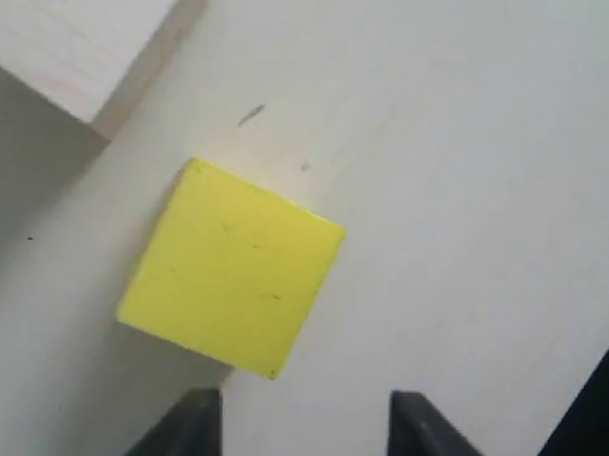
The estimated width of the bright yellow cube is 59 millimeters.
From where the picture was taken, the bright yellow cube is about 209 millimeters away.
